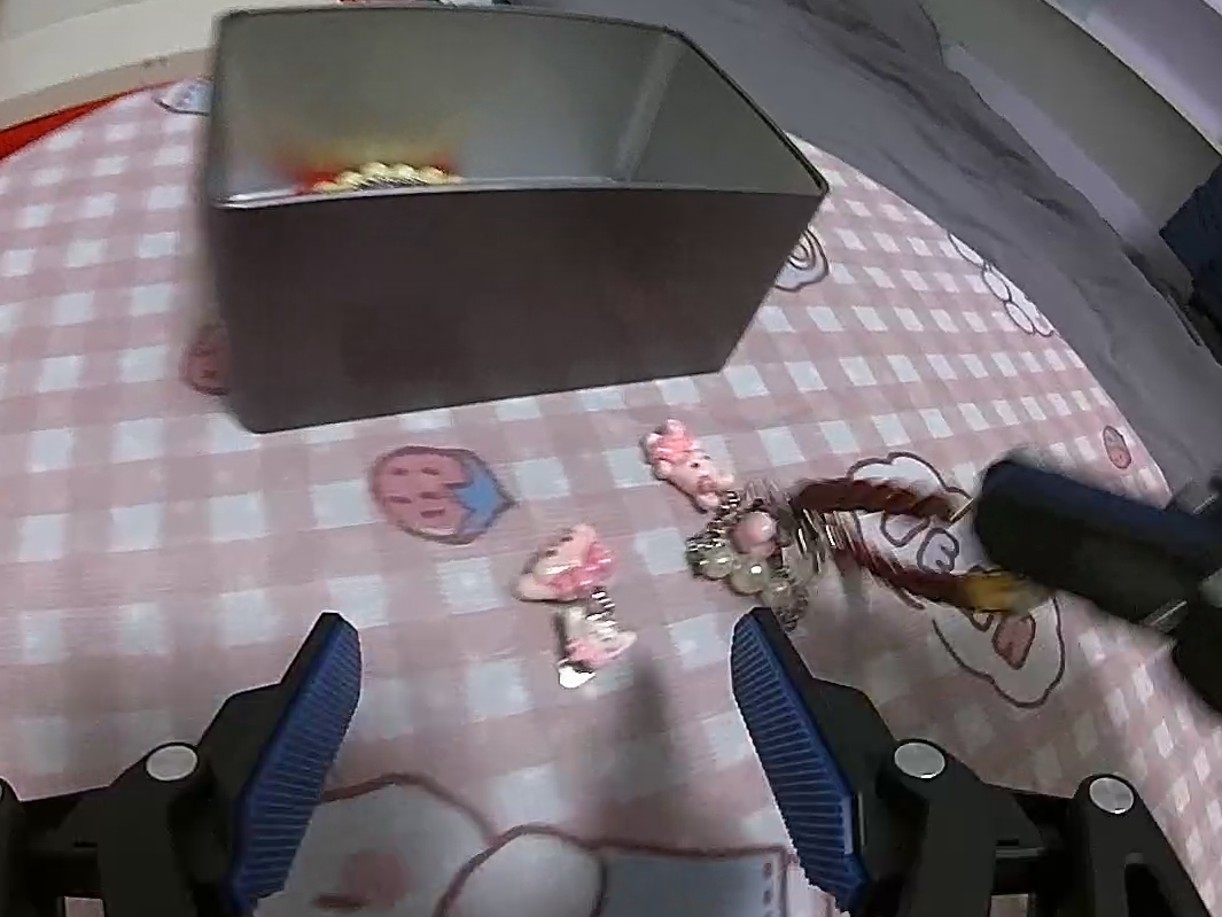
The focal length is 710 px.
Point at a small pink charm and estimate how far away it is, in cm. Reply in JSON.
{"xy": [671, 451], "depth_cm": 18.1}
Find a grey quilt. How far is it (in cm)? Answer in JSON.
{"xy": [838, 52], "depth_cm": 99.9}
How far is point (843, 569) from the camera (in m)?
0.175
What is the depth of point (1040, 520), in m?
0.095
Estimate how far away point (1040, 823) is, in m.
0.062
